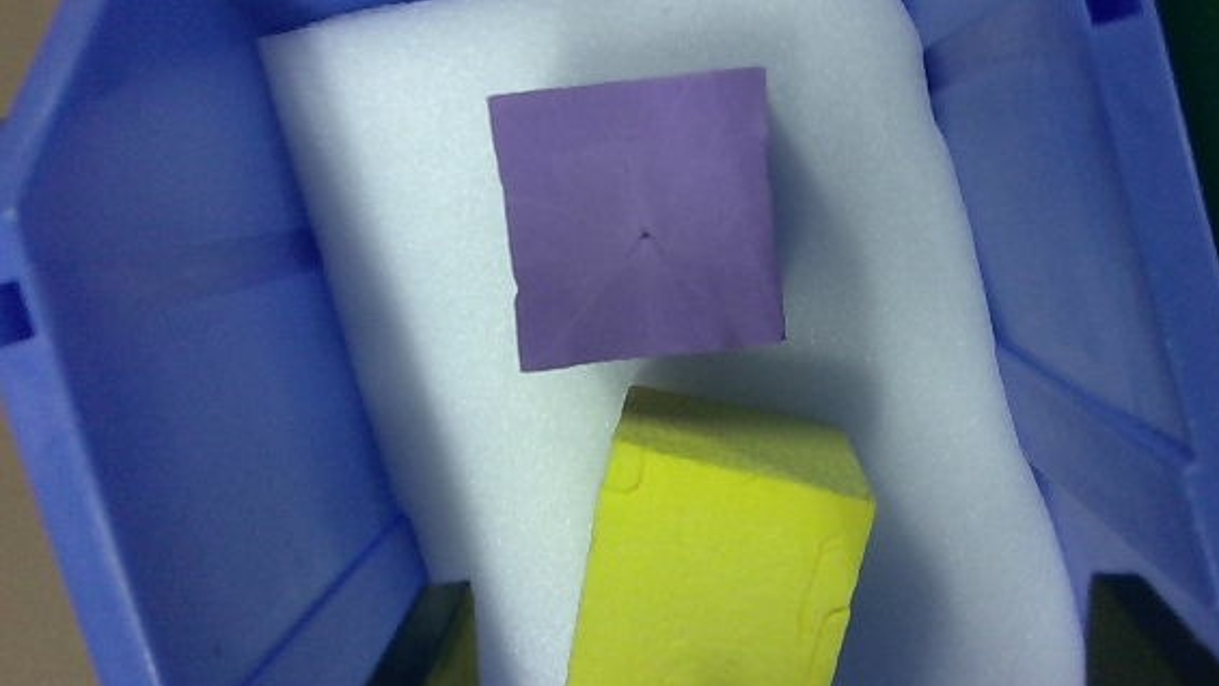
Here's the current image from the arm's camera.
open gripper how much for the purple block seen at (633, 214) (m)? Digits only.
0.055

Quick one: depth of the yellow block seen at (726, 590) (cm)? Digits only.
21.3

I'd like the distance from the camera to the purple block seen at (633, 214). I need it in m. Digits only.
0.208

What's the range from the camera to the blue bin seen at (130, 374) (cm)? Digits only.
18.6

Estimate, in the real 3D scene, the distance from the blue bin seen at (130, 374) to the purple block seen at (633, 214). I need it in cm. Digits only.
10.0

